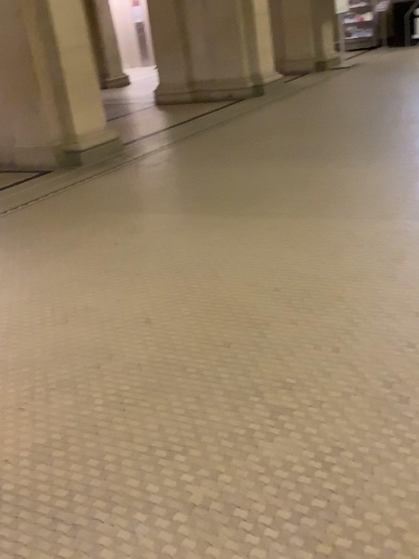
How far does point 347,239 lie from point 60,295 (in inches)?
65.3

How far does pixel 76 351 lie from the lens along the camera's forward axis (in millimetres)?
3136

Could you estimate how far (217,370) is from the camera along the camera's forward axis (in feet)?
9.14

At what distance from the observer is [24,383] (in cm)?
292

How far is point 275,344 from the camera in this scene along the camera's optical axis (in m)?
2.92

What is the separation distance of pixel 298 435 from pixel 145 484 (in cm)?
53

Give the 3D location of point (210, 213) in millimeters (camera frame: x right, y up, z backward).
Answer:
(8, 460, -4787)

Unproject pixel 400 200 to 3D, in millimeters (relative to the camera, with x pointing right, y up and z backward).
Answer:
(1255, 520, -4490)

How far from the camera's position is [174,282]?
12.2 ft

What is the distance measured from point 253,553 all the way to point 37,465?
2.88 feet

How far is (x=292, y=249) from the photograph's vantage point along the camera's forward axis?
3940 mm

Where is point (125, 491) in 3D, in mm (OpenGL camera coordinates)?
(-260, -658, -2165)

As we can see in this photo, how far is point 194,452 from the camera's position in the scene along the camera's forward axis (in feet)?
7.55

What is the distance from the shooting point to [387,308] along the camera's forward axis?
308 centimetres

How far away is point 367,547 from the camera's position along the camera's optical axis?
1796 millimetres
